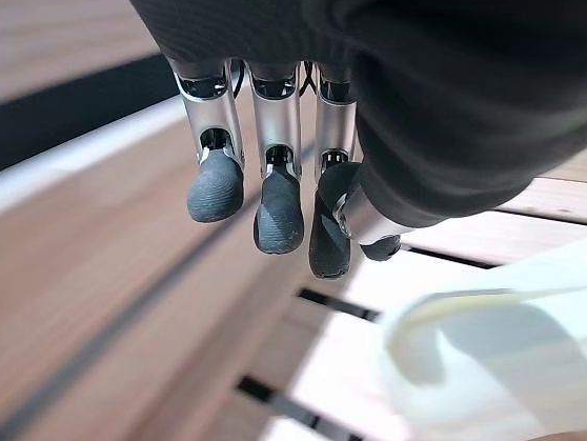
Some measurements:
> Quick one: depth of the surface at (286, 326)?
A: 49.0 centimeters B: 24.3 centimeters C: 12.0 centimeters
B
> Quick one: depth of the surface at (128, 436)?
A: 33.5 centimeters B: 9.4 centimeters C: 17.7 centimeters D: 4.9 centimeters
C
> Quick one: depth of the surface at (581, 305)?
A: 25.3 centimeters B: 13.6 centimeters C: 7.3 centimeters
B
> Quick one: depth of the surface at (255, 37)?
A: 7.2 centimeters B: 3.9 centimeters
A
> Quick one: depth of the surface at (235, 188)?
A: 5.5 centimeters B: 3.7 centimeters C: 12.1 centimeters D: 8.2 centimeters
C
